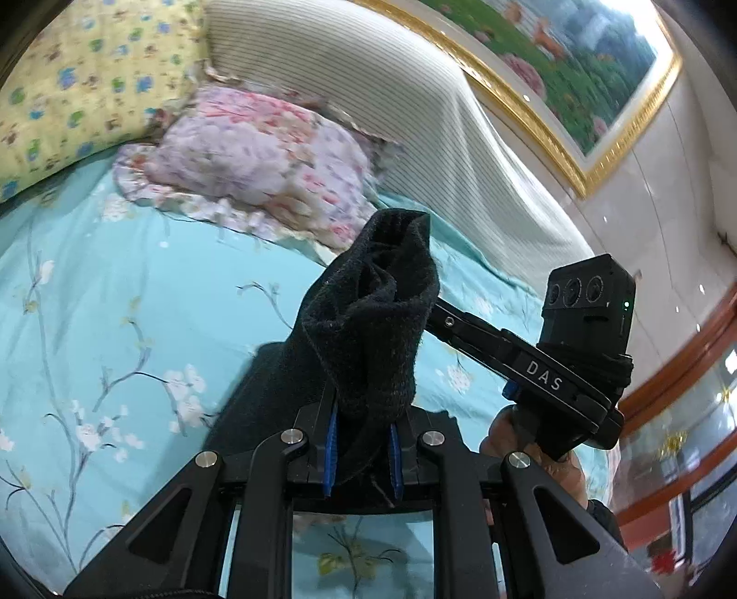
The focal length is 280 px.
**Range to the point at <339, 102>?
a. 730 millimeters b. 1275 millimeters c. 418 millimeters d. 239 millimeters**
c

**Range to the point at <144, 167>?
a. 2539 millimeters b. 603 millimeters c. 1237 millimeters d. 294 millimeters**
d

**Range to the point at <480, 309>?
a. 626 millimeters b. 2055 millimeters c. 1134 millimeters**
a

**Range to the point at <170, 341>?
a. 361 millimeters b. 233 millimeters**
b

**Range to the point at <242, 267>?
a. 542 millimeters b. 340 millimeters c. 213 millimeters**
b

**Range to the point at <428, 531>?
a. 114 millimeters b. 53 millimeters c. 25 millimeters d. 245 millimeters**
d

